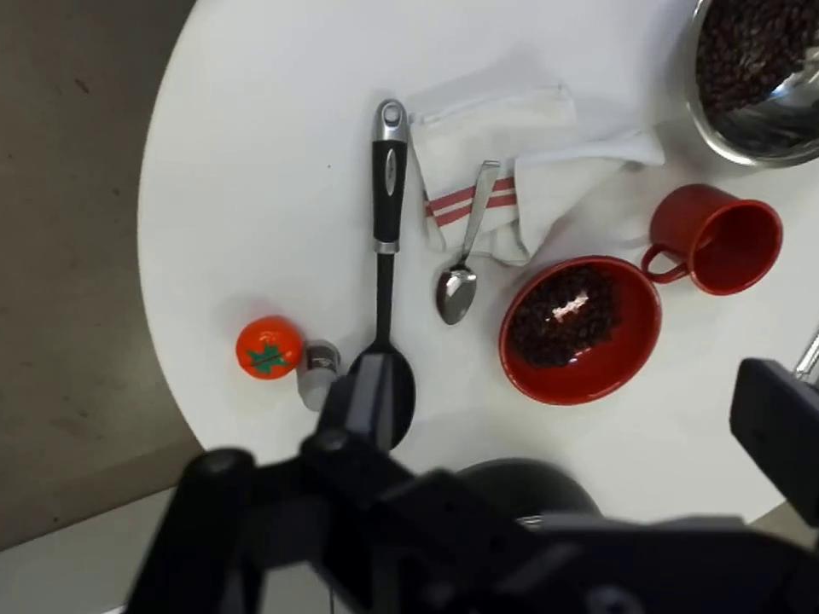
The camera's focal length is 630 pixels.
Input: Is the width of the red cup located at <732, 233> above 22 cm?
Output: No.
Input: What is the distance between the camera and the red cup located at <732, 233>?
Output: 22.7 in.
